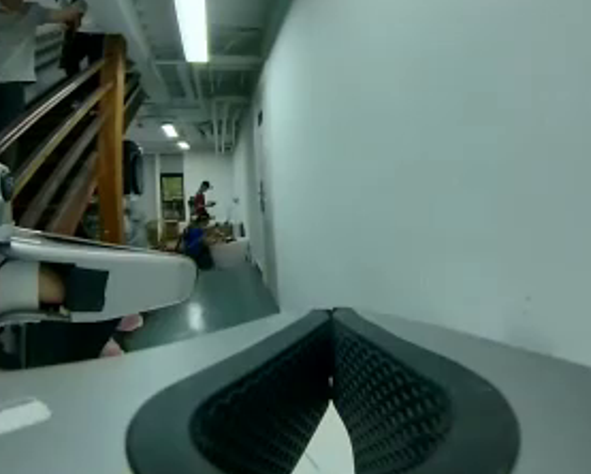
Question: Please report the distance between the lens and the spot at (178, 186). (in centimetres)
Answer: 421.3 centimetres

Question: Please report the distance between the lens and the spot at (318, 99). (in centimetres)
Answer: 132.5 centimetres

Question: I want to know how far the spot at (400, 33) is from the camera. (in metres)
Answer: 0.650 metres

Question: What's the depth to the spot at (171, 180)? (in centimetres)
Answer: 413.5 centimetres

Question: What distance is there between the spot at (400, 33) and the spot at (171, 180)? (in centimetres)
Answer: 397.6 centimetres

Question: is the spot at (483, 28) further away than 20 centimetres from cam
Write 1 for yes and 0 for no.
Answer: 1

